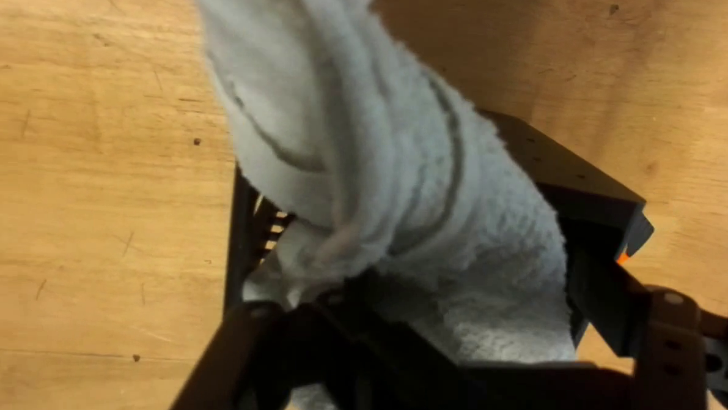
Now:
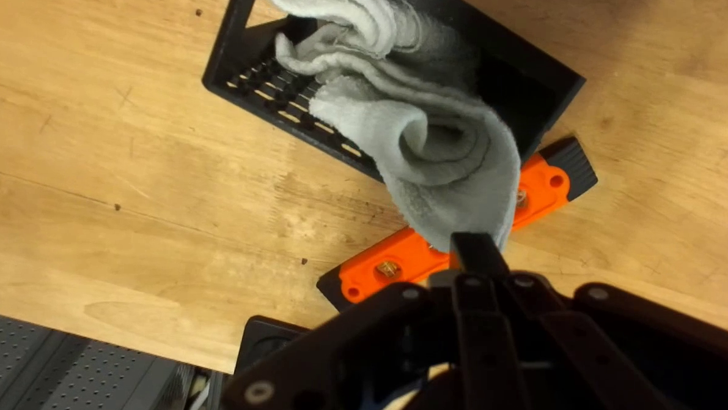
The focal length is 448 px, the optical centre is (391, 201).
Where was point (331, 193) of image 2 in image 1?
hidden
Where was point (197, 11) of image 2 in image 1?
[195, 141]
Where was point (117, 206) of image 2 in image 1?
[135, 357]
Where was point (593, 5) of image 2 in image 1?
[620, 56]
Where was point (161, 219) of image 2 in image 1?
[186, 361]
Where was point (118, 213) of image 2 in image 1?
[137, 364]
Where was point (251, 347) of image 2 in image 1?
out of view
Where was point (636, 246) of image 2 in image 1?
[699, 282]
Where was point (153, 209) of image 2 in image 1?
[177, 352]
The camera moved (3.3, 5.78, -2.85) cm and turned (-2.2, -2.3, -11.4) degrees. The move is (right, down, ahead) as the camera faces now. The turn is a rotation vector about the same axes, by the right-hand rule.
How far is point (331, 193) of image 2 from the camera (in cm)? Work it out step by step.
In image 1: hidden, so can't triangulate
Depth: about 34.9 cm
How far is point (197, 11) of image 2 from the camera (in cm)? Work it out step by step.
In image 1: (195, 141)
Lens distortion: small
Corrected for the turn = (195, 141) rotated by (2.2, 2.3, 11.4) degrees = (232, 89)
Shift in y = 89 - 11 = 78 px
Pixels from centre = 89 - 201 = -112 px
Depth = (focal length * move down - pixels from centre * move ahead) / shift = (448 * 5.78 - (-112) * (-2.85)) / 78 = (2589.44 - 319.2) / 78 = 2270.24 / 78 = 29.1 cm
